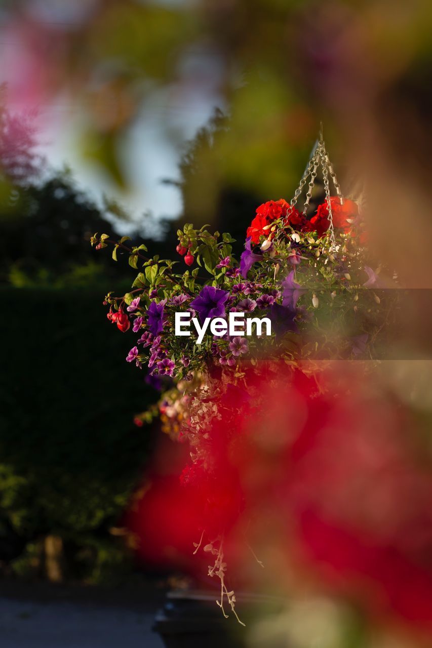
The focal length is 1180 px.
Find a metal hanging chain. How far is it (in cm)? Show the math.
Pixel: (327, 192)
Opposite edges: (321, 142), (333, 248)
Apparent size = √((333 - 321)² + (248 - 142)²) = 107 px
True size ≈ 22.2 cm
Depth = focal length × true size / apparent size = 1180 × 22.2 / 107 = 244.8 cm
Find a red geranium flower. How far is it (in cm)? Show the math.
Pixel: (272, 215)
Opposite edges: (246, 231), (295, 208)
Apparent size = √((295 - 246)² + (231 - 208)²) = 54 px
True size ≈ 11.8 cm
Depth = focal length × true size / apparent size = 1180 × 11.8 / 54 = 257.9 cm
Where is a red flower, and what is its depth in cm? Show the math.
Pixel: (336, 214)
Opposite edges: (309, 226), (356, 205)
Apparent size = √((356 - 309)² + (226 - 205)²) = 51 px
True size ≈ 11.4 cm
Depth = focal length × true size / apparent size = 1180 × 11.4 / 51 = 263.8 cm
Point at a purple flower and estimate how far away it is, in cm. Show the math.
Pixel: (290, 291)
Opposite edges: (291, 270), (291, 309)
Apparent size = 309 - 270 = 39 px
True size ≈ 7.4 cm
Depth = focal length × true size / apparent size = 1180 × 7.4 / 39 = 223.9 cm
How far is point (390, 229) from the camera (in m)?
1.765
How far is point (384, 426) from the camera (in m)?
1.739
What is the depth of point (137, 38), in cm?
144.2
